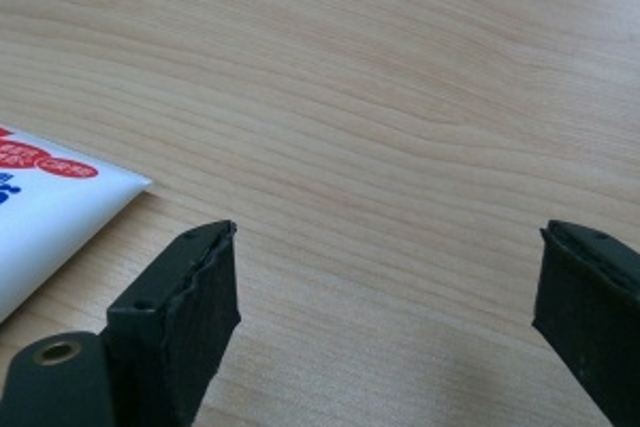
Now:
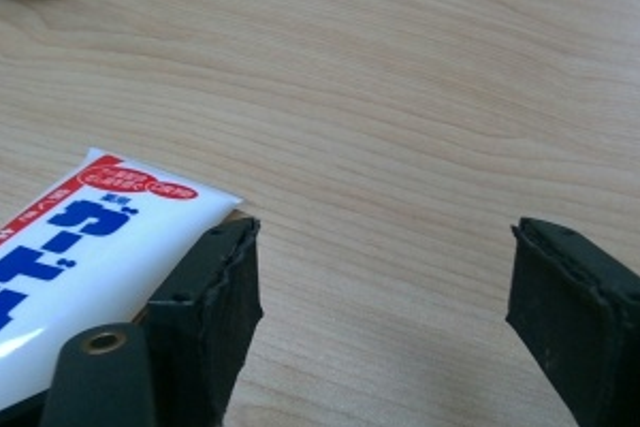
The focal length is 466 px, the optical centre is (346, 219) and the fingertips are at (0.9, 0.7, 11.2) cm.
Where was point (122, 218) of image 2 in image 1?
[0, 197]
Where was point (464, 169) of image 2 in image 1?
[402, 155]
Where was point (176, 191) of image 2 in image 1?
[71, 168]
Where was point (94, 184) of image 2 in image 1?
out of view
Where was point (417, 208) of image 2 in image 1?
[350, 194]
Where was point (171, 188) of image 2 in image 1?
[66, 166]
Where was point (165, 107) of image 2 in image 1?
[74, 78]
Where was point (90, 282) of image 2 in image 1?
out of view
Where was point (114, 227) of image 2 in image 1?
out of view
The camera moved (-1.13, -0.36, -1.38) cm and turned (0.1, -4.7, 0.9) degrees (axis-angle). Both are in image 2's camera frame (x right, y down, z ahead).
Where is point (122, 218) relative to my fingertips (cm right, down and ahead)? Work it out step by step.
Match in image 1: (0, 197)
Lens distortion: small
With the camera's turn undone = (0, 197) rotated by (-0.1, 4.7, -0.9) degrees = (56, 204)
Shift in x = 56 - 122 = -66 px
Pixels from centre = 56 - 346 = -290 px
Depth = (focal length × move right - pixels from centre × move ahead) / shift = (466 × (-1.13) - (-290) × (-1.38)) / (-66) = (-526.58 - 400.2) / (-66) = -926.78 / (-66) = 14.0 cm
Right of the camera = (x - centre x) × depth / focal length = (122 - 346) × 14.0 / 466 = -6.7 cm
Down from the camera = (y - centre y) × depth / focal length = (218 - 219) × 14.0 / 466 = 0.0 cm
From the fingertips = (right, down, depth) - fingertips = (-6.7, 0.0, 14.0) - (0.9, 0.7, 11.2) = (-7.6, -0.7, 2.8) cm
Between the fingers? no
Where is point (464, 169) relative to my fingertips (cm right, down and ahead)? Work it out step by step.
Match in image 1: (402, 155)
Lens distortion: small
With the camera's turn undone = (402, 155) rotated by (-0.1, 4.7, -0.9) degrees = (440, 154)
Shift in x = 440 - 464 = -24 px
Pixels from centre = 440 - 346 = 94 px
Depth = (focal length × move right - pixels from centre × move ahead) / shift = (466 × (-1.13) - 94 × (-1.38)) / (-24) = (-526.58 - (-129.72)) / (-24) = -396.86 / (-24) = 16.5 cm
Right of the camera = (x - centre x) × depth / focal length = (464 - 346) × 16.5 / 466 = 4.2 cm
Down from the camera = (y - centre y) × depth / focal length = (169 - 219) × 16.5 / 466 = -1.8 cm
From the fingertips = (right, down, depth) - fingertips = (4.2, -1.8, 16.5) - (0.9, 0.7, 11.2) = (3.3, -2.5, 5.3) cm
Between the fingers? no
